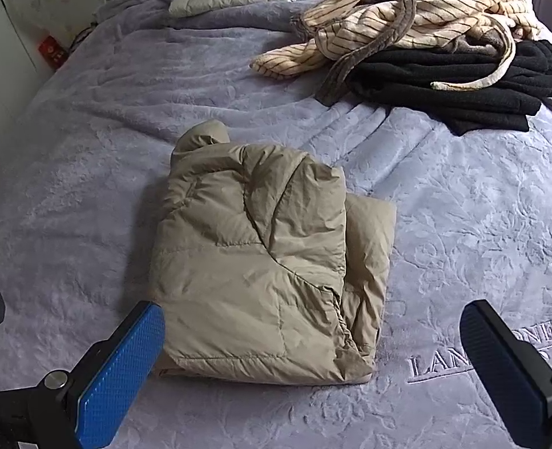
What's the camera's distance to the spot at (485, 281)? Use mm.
roughly 397 millimetres

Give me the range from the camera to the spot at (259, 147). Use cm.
roughly 44.6 centimetres

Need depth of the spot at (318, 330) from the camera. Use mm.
roughly 354 millimetres

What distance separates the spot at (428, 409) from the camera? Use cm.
roughly 32.9 centimetres

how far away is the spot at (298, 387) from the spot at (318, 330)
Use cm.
roughly 8.7 centimetres

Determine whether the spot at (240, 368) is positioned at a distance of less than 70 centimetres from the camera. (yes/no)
yes

